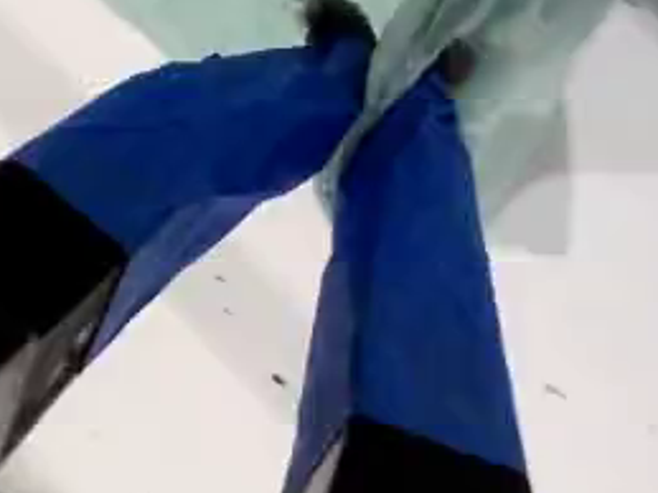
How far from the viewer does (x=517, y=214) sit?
9.78 inches

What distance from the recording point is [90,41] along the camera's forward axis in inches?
11.94

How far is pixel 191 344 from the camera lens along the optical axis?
335mm

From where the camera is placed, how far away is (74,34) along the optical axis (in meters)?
0.305

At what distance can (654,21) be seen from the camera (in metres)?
0.210

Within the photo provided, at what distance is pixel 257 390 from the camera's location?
0.327 metres

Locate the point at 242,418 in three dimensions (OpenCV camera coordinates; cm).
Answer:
(-2.3, 4.6, 33.8)

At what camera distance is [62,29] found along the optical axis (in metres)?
0.308

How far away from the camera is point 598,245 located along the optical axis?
24.0 cm

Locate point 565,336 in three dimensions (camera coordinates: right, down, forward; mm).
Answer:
(49, 19, 257)

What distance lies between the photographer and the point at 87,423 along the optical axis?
387 mm
